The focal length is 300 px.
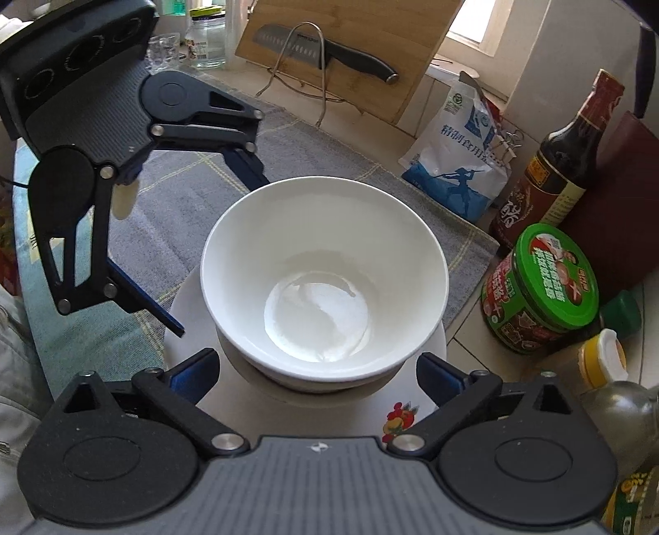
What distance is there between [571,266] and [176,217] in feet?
1.230

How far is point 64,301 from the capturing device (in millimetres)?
112

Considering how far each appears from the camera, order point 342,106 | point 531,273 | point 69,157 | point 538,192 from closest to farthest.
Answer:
1. point 69,157
2. point 531,273
3. point 538,192
4. point 342,106

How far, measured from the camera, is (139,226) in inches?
10.50

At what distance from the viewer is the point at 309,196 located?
5.64 inches

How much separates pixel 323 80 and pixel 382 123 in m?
0.119

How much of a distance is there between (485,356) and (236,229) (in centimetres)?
23.0

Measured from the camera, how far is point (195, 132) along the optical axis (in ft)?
0.503

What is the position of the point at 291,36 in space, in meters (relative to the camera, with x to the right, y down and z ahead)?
(-0.040, -0.370, 0.349)

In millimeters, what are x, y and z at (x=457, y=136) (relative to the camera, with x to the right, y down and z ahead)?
(158, -171, 299)

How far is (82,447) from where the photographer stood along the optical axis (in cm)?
4.3

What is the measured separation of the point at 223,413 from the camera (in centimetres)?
17.2

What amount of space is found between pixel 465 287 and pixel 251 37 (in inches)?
20.14

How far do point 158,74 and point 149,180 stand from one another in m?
0.196

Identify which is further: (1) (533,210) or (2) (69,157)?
(1) (533,210)

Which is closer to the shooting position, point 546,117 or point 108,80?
point 108,80

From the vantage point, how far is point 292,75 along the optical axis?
385 mm

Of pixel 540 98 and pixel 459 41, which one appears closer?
pixel 540 98

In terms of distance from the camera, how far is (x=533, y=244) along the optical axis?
0.217 meters

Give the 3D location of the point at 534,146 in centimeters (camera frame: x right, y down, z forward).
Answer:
(27.0, -17.4, 28.9)

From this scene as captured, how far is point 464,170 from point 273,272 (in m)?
0.263

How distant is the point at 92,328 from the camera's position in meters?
0.208

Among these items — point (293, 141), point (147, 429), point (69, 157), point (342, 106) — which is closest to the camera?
point (147, 429)
